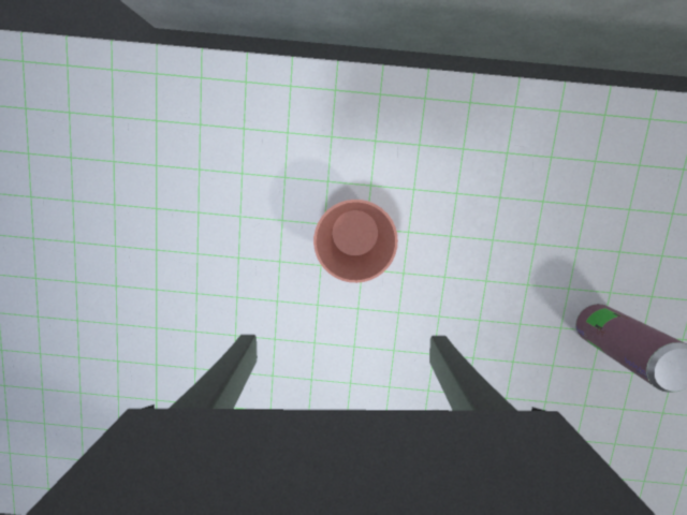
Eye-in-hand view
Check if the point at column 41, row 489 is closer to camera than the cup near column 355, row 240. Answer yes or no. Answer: no
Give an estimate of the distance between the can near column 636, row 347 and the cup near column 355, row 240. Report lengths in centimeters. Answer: 32.4 cm
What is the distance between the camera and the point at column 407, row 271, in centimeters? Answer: 50.5 cm
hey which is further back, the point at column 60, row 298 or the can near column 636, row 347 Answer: the point at column 60, row 298
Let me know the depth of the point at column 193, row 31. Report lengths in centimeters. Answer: 103.7 cm
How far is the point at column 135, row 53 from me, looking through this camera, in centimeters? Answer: 46.2 cm
